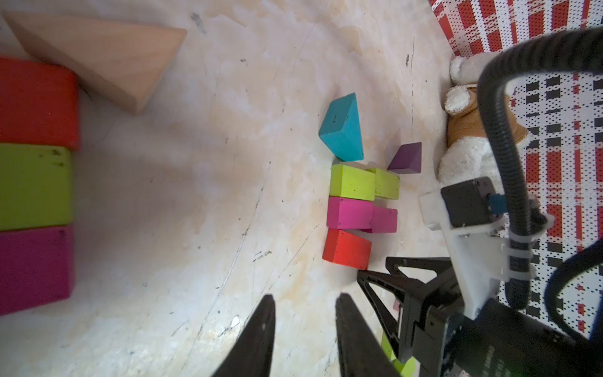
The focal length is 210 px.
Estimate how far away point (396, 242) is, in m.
0.309
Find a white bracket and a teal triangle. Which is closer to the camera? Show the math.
White bracket: at (469, 254), depth ~ 16.0 cm
Teal triangle: at (342, 127), depth ~ 18.1 cm
Compare the depths: 16.0 < 18.1
Closer: white bracket
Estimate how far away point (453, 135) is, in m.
0.439
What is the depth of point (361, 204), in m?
0.221
